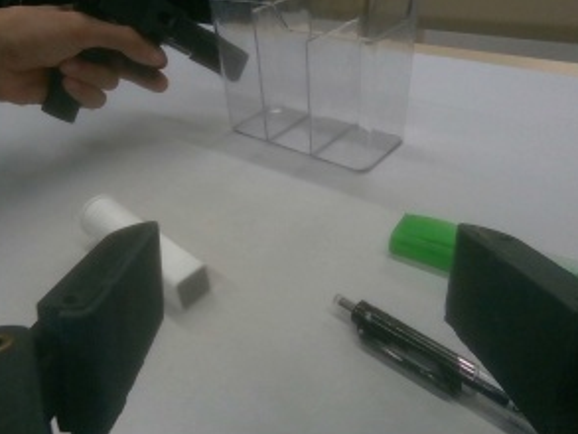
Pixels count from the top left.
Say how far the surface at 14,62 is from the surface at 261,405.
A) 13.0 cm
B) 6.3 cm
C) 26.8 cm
C) 26.8 cm
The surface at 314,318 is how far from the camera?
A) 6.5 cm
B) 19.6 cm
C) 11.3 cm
B) 19.6 cm
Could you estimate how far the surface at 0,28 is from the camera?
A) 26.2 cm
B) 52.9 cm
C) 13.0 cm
A) 26.2 cm
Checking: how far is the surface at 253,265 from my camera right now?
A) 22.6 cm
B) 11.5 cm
A) 22.6 cm
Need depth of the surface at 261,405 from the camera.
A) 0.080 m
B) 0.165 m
B) 0.165 m
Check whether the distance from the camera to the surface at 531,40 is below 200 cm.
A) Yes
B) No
A) Yes
